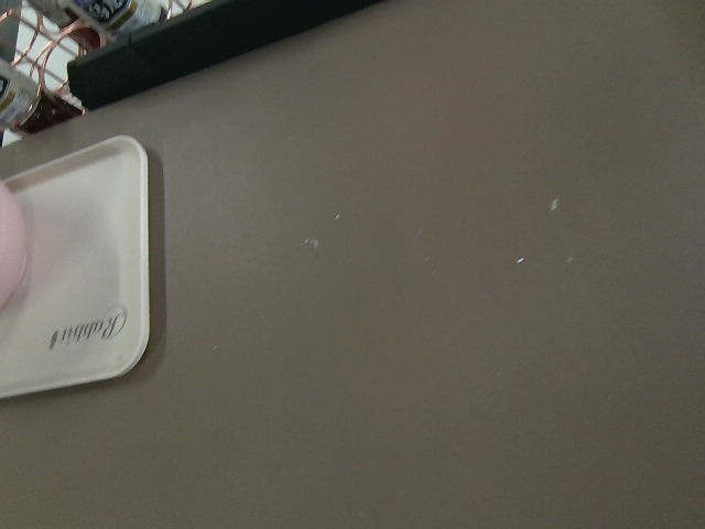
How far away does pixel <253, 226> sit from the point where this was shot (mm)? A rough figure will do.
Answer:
389mm
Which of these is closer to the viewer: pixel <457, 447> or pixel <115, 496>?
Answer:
pixel <457, 447>
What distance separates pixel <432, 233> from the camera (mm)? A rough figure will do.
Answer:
335mm
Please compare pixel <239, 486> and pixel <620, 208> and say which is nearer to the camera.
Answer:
pixel <620, 208>
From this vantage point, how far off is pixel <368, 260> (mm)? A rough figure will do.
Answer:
348mm
